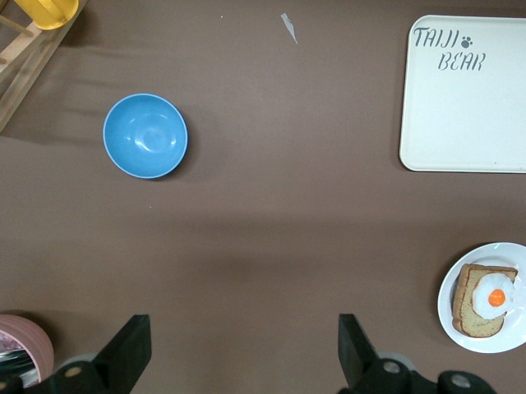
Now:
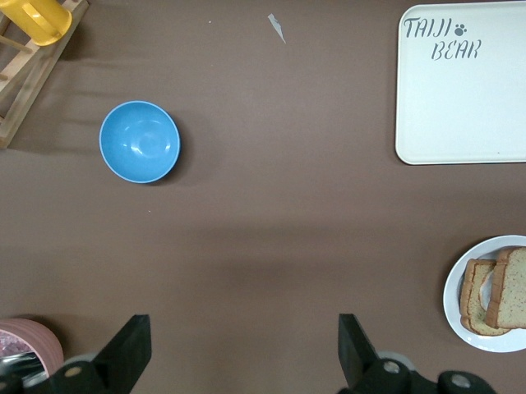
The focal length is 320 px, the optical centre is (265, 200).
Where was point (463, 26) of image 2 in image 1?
[469, 39]
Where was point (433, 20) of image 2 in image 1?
[442, 30]
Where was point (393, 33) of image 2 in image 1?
[403, 40]
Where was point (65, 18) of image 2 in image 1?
[71, 2]
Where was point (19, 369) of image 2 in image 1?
[7, 368]
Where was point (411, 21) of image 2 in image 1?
[420, 30]
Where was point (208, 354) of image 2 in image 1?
[205, 352]
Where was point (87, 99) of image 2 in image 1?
[89, 89]
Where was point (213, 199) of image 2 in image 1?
[217, 197]
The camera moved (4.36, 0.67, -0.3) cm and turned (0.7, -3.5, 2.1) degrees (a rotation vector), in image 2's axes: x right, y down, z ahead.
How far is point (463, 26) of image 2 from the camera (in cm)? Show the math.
Match in image 1: (469, 39)
Lens distortion: small
Corrected for the turn = (469, 39) rotated by (-0.7, 3.5, -2.1) degrees = (490, 29)
Parallax in x = 490 - 463 = 27 px
Pixels from centre = 490 - 265 = 225 px
Depth = (focal length × move right - pixels from centre × move ahead) / parallax = (320 × 4.36 - 225 × (-0.3)) / 27 = (1395.2 - (-67.5)) / 27 = 1462.7 / 27 = 54.2 cm
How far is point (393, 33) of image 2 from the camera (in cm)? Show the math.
Match in image 1: (403, 40)
Lens distortion: small
Corrected for the turn = (403, 40) rotated by (-0.7, 3.5, -2.1) degrees = (420, 35)
Parallax in x = 420 - 393 = 27 px
Pixels from centre = 420 - 265 = 155 px
Depth = (focal length × move right - pixels from centre × move ahead) / parallax = (320 × 4.36 - 155 × (-0.3)) / 27 = (1395.2 - (-46.5)) / 27 = 1441.7 / 27 = 53.4 cm
